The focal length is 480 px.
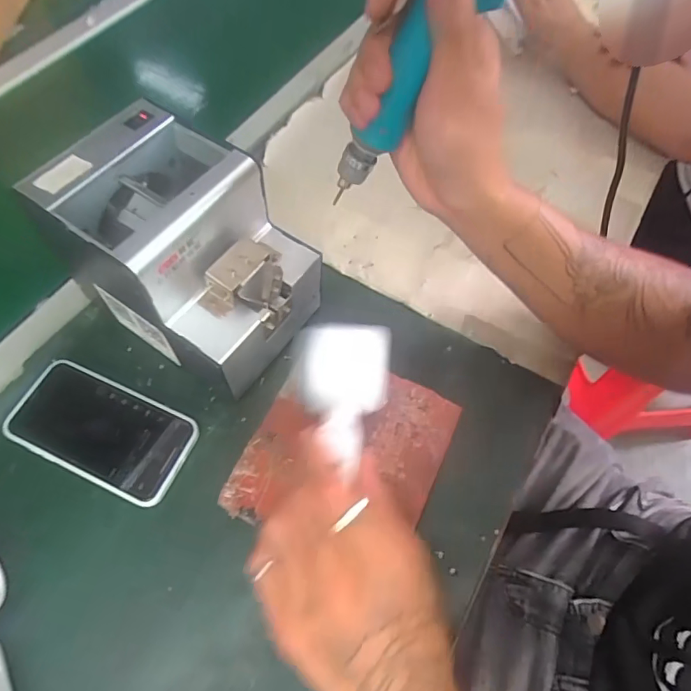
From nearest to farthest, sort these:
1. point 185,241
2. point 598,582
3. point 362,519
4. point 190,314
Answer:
point 362,519, point 185,241, point 190,314, point 598,582

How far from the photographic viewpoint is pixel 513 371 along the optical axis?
43.5 centimetres

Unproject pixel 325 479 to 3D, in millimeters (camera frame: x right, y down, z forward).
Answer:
(-11, 73, 267)

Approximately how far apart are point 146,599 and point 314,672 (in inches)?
5.77

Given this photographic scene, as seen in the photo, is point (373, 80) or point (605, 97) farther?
point (605, 97)

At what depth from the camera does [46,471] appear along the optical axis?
379mm

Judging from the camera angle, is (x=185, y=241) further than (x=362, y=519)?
Yes

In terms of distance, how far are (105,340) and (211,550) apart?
0.21m

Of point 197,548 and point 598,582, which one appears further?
point 598,582

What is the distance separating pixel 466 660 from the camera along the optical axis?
463 mm

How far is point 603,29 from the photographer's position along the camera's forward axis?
566mm

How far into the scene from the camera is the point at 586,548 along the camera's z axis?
468mm

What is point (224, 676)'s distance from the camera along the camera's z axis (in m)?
0.32

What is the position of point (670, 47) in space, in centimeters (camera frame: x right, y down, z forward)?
(43.6, -40.2, 65.6)

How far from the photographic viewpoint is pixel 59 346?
16.60 inches

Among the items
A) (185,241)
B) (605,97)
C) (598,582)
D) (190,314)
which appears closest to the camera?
(185,241)

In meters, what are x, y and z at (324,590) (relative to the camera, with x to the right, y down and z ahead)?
(-0.011, 0.124, 0.250)

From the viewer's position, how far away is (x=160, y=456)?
37.7cm

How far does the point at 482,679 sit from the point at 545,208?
1.337ft

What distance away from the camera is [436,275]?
0.48 metres

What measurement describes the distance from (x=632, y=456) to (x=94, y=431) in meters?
1.20

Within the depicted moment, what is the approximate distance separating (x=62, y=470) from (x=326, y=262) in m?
0.29

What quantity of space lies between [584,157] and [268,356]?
1.439 feet
